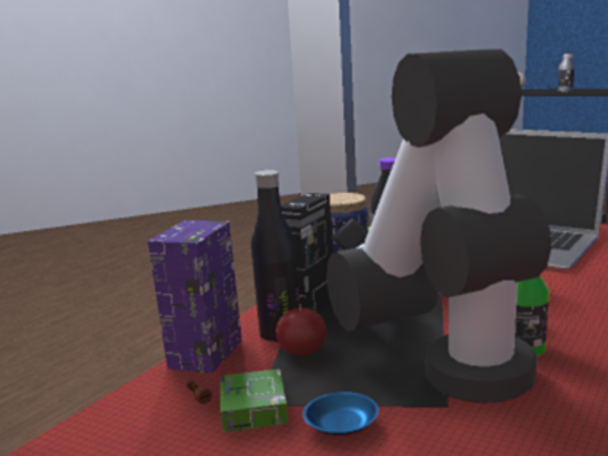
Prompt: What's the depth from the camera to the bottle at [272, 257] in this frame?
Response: 92.3cm.

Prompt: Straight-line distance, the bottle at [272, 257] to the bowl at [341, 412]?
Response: 25.0cm.

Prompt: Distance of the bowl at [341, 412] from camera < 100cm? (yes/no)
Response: Yes.

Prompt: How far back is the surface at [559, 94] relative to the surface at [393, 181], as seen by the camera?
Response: 167.4cm.

